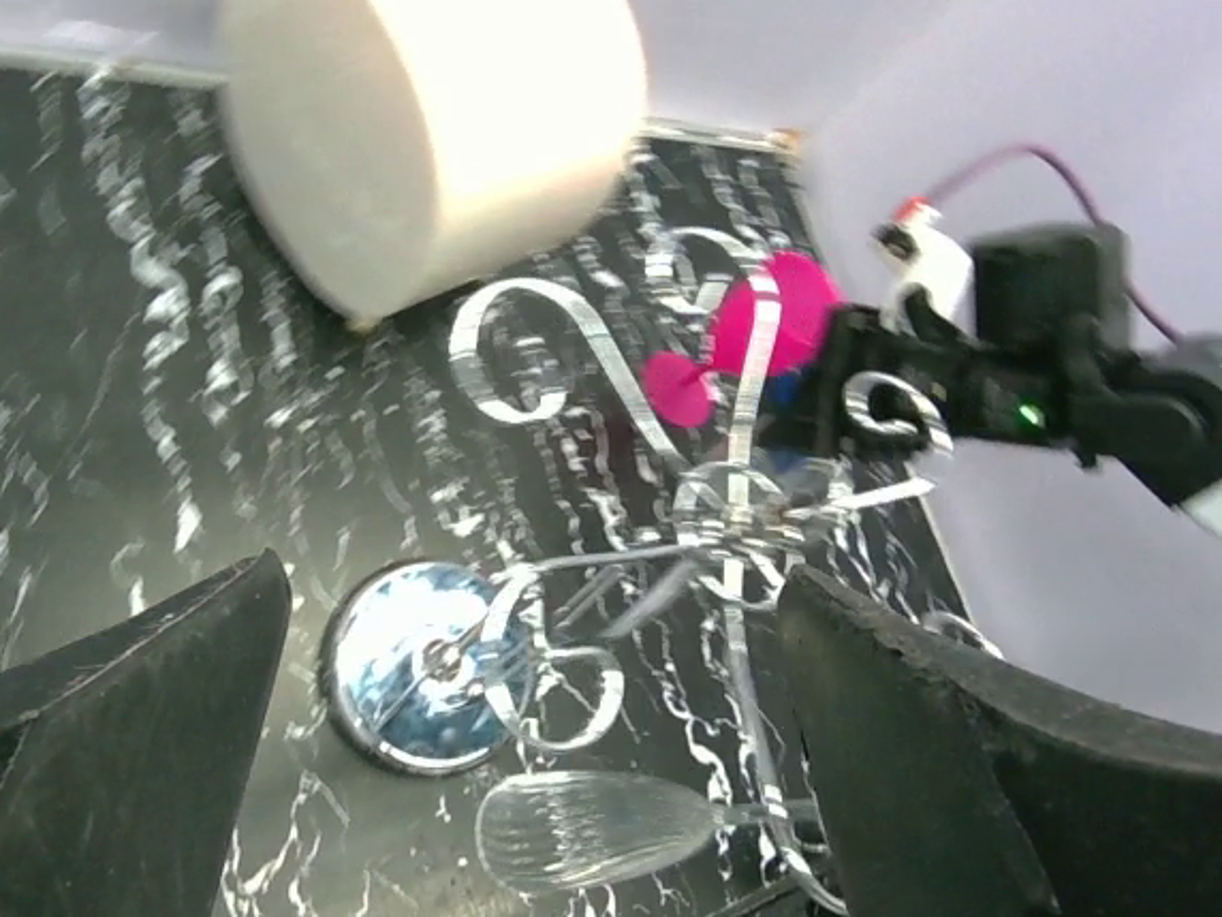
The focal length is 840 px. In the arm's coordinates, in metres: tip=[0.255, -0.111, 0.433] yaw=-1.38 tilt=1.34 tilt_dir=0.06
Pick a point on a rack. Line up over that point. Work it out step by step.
Rack: at (725, 505)
Spot straight below the gripper: (193, 769)
Offset right in the picture ≈ 0.128 m
Offset up in the picture ≈ 0.072 m
Picture right, in the arm's axes = (cos(yaw), sin(yaw)) = (cos(-1.38), sin(-1.38)) = (0.190, -0.982)
Picture up, in the arm's axes = (-sin(yaw), cos(yaw)) = (0.982, 0.190)
Move = offset right × picture right + offset up × picture up = 0.128 × (0.190, -0.982) + 0.072 × (0.982, 0.190) = (0.095, -0.112) m
Target = tip + move = (0.255, -0.111) + (0.095, -0.112) = (0.350, -0.223) m
Distance to move = √(0.095² + (-0.112)²) = 0.147 m
Already lined up (within 0.02 m)? 0.147 ≥ 0.02, so no
